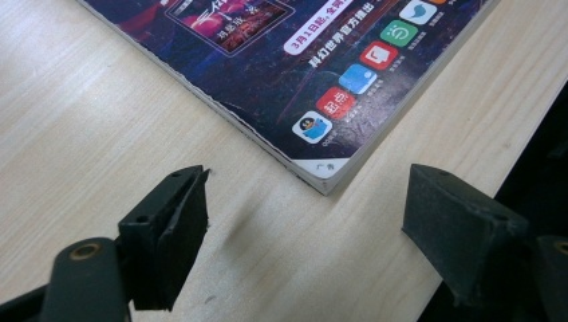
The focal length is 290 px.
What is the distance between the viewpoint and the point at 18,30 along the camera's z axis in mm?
193

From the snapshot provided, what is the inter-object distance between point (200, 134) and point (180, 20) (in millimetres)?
69

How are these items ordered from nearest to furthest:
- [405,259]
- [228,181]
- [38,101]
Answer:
[405,259] → [228,181] → [38,101]

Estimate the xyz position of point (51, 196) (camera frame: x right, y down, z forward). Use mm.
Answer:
(-111, 17, 137)

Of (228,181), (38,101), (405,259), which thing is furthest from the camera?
(38,101)

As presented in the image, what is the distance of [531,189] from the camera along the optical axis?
0.103 metres

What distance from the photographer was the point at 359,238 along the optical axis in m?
0.105

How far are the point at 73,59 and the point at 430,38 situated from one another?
19.5 cm

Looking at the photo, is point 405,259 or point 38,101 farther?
point 38,101

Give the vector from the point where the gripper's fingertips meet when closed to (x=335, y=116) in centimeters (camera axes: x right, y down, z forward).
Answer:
(1.1, -2.6, 0.3)

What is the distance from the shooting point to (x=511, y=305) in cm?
6.4

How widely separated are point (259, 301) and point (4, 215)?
0.131 m

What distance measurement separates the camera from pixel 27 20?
195 millimetres

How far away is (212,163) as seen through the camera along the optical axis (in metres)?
0.128

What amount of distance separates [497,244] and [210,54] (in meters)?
0.134

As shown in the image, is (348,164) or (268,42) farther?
(268,42)

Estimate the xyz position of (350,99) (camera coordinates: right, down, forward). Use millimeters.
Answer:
(27, -25, 118)

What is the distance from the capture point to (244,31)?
14.4 cm

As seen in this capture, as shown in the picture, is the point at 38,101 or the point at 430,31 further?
the point at 38,101

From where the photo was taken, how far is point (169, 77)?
0.152 meters

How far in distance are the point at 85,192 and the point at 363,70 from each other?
0.452 ft

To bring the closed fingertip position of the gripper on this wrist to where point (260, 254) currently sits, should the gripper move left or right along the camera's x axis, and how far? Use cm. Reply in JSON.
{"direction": "left", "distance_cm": 1.8}

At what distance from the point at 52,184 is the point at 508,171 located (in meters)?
0.197

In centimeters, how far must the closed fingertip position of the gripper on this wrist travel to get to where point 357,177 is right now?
1.9

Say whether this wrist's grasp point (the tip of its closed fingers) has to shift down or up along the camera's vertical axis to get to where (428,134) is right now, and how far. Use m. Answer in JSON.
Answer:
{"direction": "up", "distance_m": 0.018}

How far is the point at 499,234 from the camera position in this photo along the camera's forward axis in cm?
6.1

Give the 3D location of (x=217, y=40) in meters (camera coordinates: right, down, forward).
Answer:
(-0.033, -0.060, 0.145)
